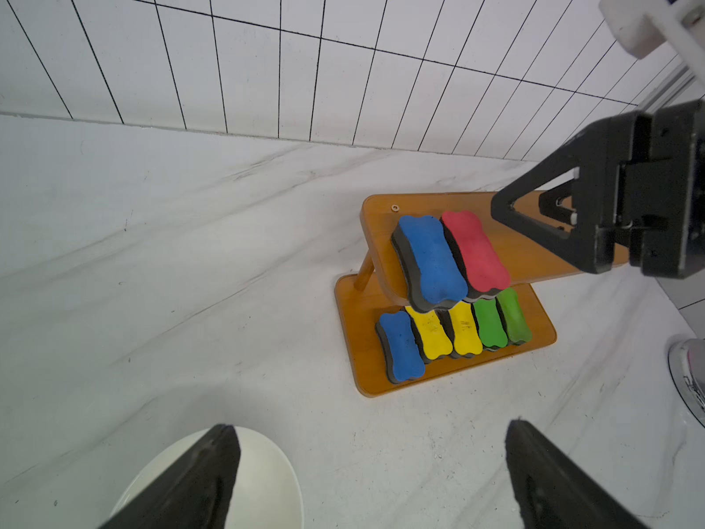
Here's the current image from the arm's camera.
Okay, the white bowl @ [268, 481] versus the point at [538, 132]: which one's closer to the camera? Answer in a sentence.
Answer:
The white bowl @ [268, 481] sits closer.
Okay, the point at [602, 264] versus the point at [493, 283]: which one's closer to the camera? Answer in a sentence.
Answer:
The point at [602, 264] sits closer.
Okay, the point at [536, 80] versus the point at [230, 73]: which one's closer to the camera? Answer in a sentence.
Answer:
The point at [230, 73] sits closer.
